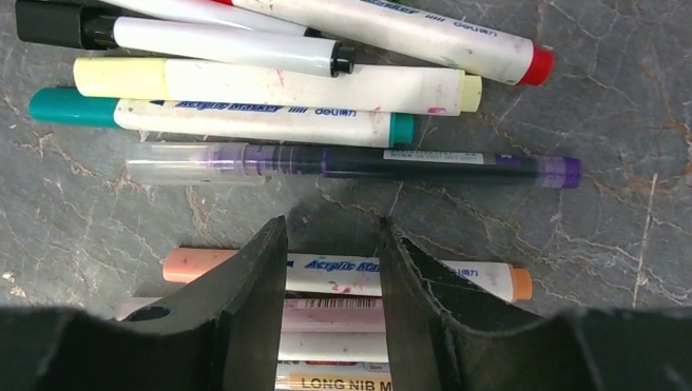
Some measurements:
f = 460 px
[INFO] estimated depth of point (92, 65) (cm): 13.4
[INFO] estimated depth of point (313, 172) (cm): 14.3
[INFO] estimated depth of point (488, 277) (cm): 14.8
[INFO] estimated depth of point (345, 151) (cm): 14.0
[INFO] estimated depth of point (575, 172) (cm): 13.6
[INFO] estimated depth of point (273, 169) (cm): 14.4
